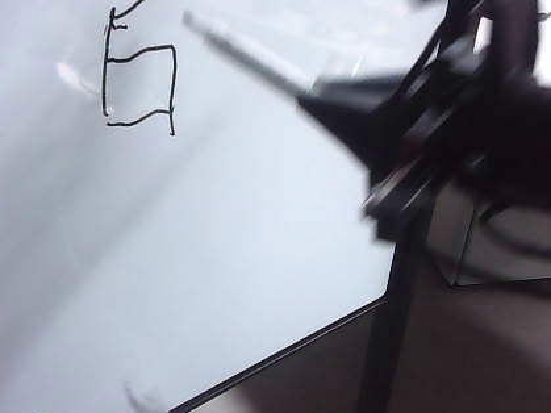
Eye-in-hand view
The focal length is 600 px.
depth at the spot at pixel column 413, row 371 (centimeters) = 158.1
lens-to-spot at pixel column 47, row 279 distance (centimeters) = 43.6
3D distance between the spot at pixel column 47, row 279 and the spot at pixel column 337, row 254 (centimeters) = 32.8
